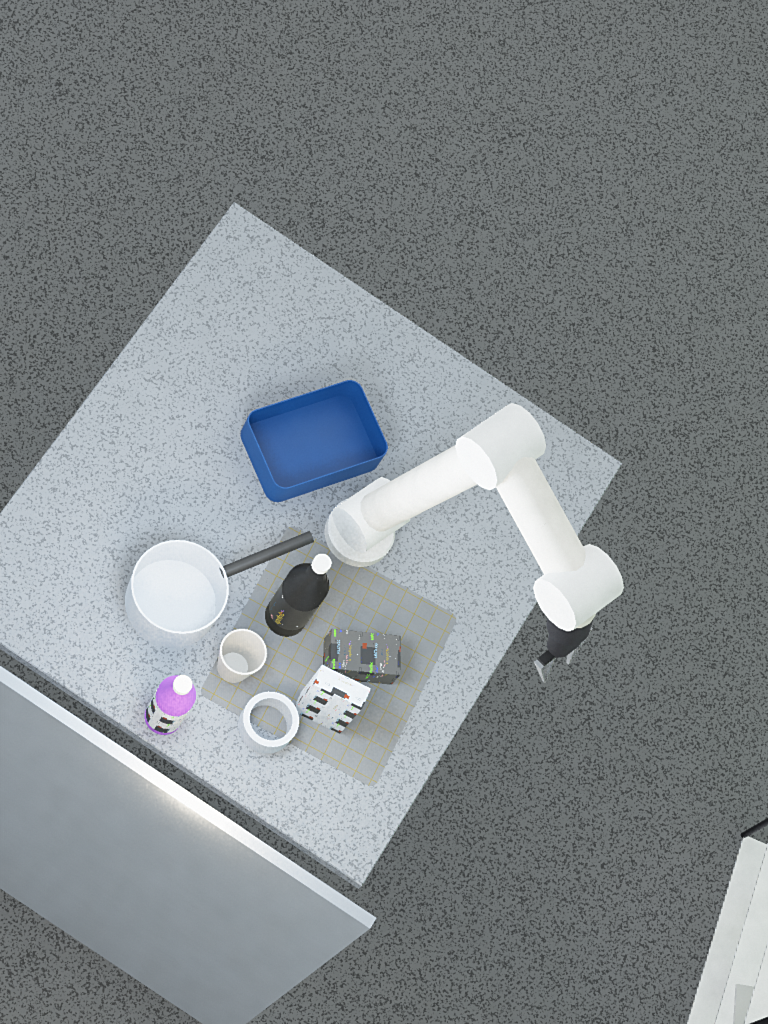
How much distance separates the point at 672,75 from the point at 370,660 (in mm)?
2299

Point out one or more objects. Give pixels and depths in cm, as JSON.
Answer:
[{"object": "box", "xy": [331, 699], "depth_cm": 409.6}]

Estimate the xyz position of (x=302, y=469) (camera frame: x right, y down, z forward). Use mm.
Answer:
(-149, -78, 4384)

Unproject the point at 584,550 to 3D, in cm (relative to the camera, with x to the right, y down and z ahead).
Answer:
(31.3, 6.0, 374.8)

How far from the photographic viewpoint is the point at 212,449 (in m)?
4.357

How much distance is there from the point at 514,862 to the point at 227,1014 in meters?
0.776

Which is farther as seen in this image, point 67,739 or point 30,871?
point 30,871

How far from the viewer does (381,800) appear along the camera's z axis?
4.207 m

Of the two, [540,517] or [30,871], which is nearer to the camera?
[540,517]

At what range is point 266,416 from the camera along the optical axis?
4.387 metres

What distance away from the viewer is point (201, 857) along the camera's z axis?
3.920 meters

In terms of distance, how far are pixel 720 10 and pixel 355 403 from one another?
6.956ft

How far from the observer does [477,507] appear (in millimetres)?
4447

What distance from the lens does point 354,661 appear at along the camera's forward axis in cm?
421.6

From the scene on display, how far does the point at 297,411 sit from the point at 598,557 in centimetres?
88.4

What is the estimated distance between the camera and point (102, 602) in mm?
4207

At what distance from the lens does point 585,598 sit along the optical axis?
3.707 m
